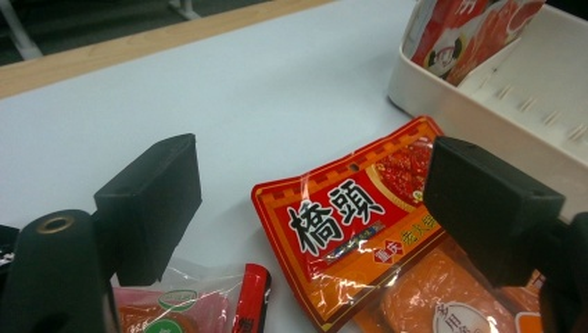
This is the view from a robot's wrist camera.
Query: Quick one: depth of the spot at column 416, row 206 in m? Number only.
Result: 0.207
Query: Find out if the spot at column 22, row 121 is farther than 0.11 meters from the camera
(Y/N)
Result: Y
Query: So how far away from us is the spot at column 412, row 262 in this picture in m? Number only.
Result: 0.173
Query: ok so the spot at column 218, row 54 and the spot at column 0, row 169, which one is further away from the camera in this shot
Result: spot at column 218, row 54
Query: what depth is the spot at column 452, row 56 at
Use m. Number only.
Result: 0.254
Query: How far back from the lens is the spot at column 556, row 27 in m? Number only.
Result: 0.279
